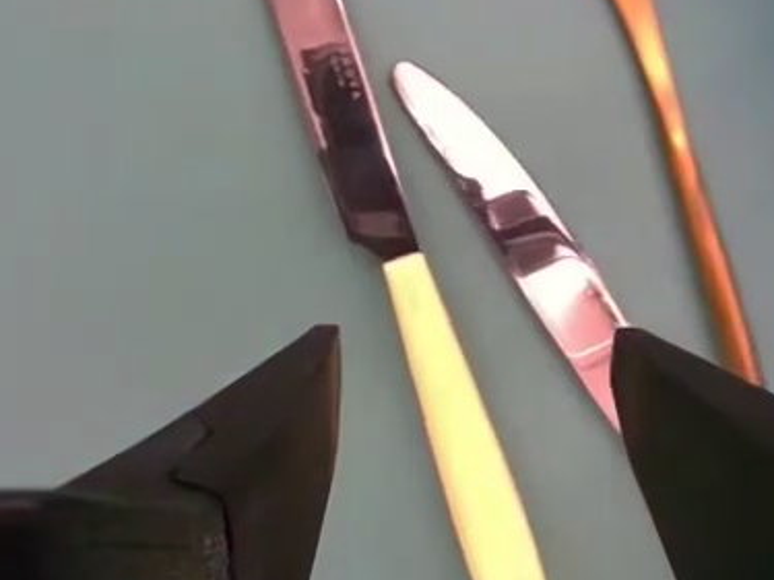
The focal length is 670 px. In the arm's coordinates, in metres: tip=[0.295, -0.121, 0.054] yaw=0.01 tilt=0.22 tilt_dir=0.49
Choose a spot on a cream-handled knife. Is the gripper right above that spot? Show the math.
Cream-handled knife: at (413, 294)
Going straight down, the gripper lands at: (424, 273)
Offset right in the image: about -0.002 m
Offset up in the image: about -0.005 m
Image right, in the arm's axes = (cos(yaw), sin(yaw)) = (cos(0.01), sin(0.01)) = (1.000, 0.010)
Image up, in the arm's axes = (-sin(yaw), cos(yaw)) = (-0.010, 1.000)
Move = offset right * image right + offset up * image up = -0.002 * (1.000, 0.010) + (-0.005) * (-0.010, 1.000) = (-0.002, -0.005) m
New position = tip + move = (0.295, -0.121) + (-0.002, -0.005) = (0.293, -0.126) m
Length of the move = sqrt((-0.002)^2 + (-0.005)^2) = 0.005 m
Lined up (within 0.02 m)? 0.005 < 0.02, so yes
